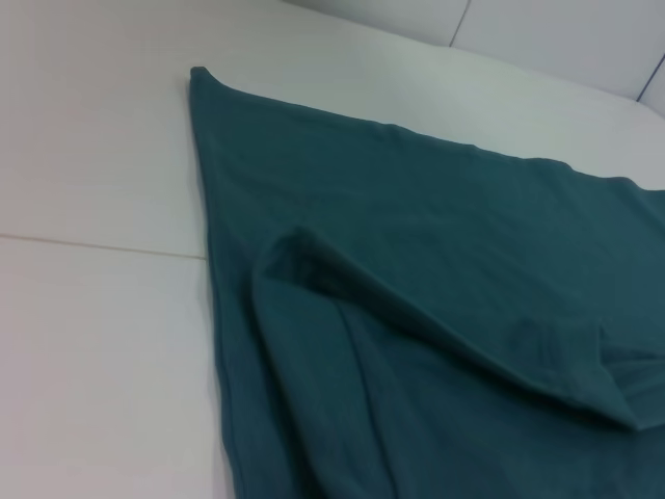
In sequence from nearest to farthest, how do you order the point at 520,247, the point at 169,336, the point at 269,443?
the point at 269,443, the point at 169,336, the point at 520,247

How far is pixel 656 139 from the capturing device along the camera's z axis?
891 millimetres

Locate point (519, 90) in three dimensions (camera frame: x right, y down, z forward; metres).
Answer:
(0.259, -0.219, 0.855)

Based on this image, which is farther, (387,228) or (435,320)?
(387,228)

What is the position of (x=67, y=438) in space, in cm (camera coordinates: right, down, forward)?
(-8.9, 6.4, 22.0)

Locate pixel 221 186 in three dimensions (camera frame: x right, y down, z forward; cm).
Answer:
(-6.3, -4.1, 38.7)

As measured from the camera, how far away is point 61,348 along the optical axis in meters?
0.251

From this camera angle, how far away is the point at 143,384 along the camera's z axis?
0.249 meters

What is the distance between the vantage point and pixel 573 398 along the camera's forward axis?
0.331 meters

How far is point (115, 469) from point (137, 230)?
14.3cm

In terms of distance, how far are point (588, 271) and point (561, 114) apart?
42.4 centimetres

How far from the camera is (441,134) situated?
0.606 m

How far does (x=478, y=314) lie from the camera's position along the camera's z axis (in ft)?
1.206

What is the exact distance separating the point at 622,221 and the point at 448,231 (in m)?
0.218

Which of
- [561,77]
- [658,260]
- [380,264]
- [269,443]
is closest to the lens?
[269,443]

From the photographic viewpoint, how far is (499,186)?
540mm

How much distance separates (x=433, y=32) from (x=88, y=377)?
2.630ft

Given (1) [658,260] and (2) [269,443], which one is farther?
(1) [658,260]

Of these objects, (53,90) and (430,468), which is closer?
(430,468)

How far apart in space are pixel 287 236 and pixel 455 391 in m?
0.116

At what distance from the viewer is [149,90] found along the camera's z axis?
1.542 ft

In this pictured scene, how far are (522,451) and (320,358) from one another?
99 millimetres

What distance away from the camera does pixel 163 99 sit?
0.467 meters
